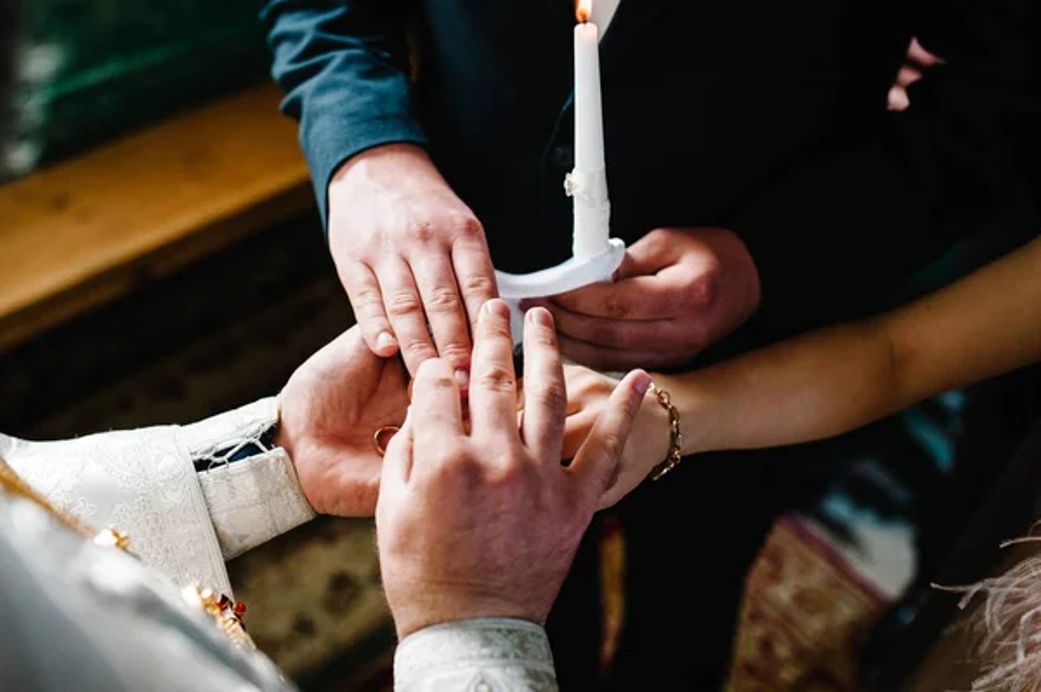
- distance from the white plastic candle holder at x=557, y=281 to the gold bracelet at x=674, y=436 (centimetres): 12.9
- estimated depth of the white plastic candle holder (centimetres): 85.3
